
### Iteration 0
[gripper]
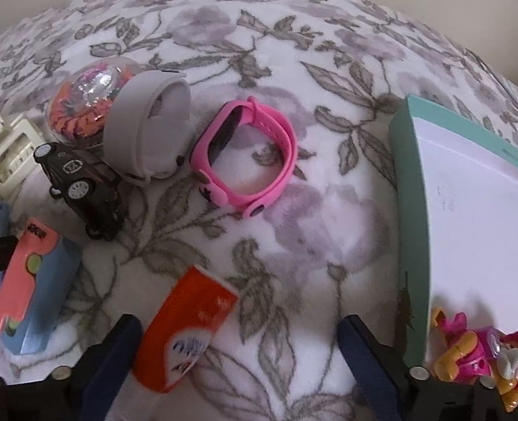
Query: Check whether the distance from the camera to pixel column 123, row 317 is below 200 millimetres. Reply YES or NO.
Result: YES.
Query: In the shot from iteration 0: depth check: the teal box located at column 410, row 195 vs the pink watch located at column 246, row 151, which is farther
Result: pink watch
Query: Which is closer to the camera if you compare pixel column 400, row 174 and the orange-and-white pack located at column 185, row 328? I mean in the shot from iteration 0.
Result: orange-and-white pack located at column 185, row 328

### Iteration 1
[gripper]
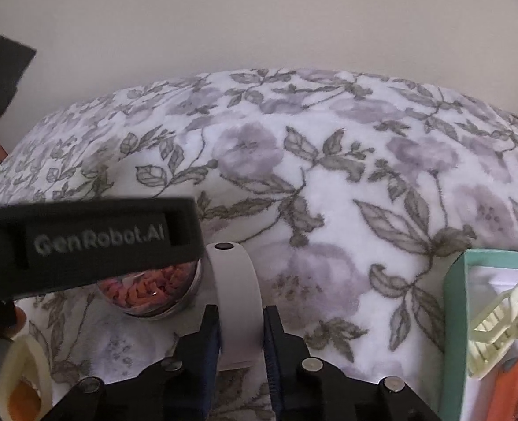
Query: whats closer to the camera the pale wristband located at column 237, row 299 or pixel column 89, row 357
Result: pale wristband located at column 237, row 299
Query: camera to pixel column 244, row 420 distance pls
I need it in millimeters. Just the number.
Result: 109
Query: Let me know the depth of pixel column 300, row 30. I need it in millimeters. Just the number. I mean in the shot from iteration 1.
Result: 303
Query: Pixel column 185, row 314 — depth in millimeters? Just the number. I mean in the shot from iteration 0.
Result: 90
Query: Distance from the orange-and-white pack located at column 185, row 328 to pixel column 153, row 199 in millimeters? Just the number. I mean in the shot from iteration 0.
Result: 71
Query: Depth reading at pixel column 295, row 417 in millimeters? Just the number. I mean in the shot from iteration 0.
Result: 93
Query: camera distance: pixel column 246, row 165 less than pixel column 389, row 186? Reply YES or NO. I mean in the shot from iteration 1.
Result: NO.
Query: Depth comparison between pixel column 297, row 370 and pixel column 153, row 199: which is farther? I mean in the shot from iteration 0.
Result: pixel column 153, row 199
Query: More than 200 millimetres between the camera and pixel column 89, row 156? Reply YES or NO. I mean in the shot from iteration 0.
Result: NO.
